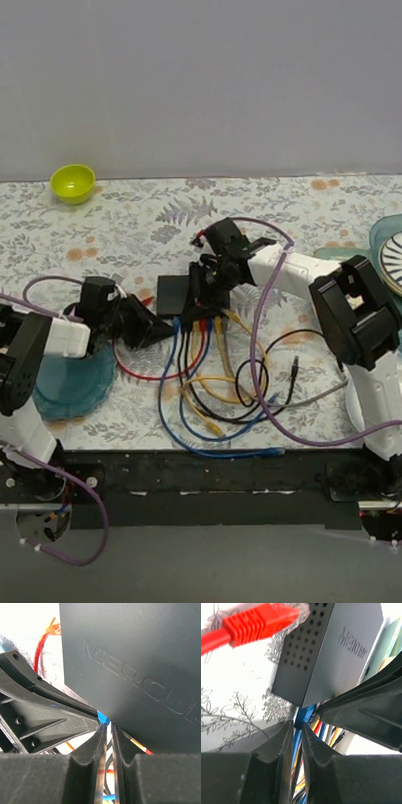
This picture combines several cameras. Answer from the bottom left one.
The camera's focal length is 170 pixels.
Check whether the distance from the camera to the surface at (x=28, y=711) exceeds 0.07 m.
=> Yes.
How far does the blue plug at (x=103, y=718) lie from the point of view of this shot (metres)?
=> Roughly 0.148 m.
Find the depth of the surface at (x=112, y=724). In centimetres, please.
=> Roughly 13.7 cm.
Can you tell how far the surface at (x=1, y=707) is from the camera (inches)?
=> Roughly 5.7 in.
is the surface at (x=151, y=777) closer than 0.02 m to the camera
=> No.
